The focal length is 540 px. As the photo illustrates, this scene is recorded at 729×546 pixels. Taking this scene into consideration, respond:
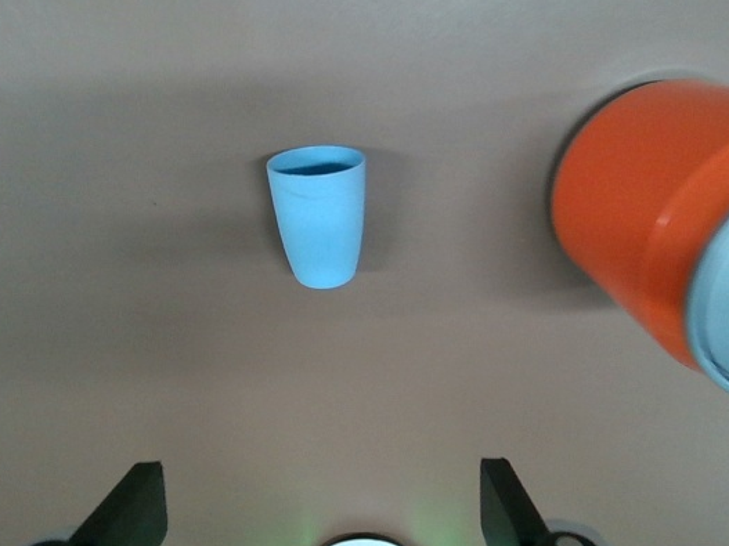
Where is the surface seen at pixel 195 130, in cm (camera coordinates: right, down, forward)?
(-14.2, -12.0, 44.7)

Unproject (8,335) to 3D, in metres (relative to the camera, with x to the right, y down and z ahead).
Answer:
(-0.356, 0.062, 0.528)

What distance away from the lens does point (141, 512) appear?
13.3 cm

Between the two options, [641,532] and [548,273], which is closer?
[548,273]

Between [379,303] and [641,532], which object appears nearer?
[379,303]

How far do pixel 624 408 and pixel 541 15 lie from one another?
41.5 cm

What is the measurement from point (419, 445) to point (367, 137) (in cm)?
34.8

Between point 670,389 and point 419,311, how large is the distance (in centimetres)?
29.3

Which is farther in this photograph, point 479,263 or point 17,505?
point 17,505

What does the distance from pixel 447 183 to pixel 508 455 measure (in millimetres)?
333

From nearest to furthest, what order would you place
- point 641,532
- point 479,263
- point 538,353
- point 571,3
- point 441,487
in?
point 571,3 < point 479,263 < point 538,353 < point 441,487 < point 641,532

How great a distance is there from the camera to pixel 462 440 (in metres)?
0.600

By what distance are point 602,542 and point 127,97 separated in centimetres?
73.7

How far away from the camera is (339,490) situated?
628mm

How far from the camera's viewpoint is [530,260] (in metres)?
0.506

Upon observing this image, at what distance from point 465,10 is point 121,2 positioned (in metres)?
0.264

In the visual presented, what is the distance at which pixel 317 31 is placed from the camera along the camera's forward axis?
416 mm

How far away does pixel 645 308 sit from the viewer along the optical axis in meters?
0.342

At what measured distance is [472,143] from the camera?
1.499 feet

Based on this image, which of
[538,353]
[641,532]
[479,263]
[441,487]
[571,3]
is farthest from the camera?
[641,532]

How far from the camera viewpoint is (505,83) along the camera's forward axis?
43.7cm

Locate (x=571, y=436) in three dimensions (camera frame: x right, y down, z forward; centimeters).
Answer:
(23.3, 18.4, 60.1)

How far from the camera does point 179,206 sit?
18.72 inches
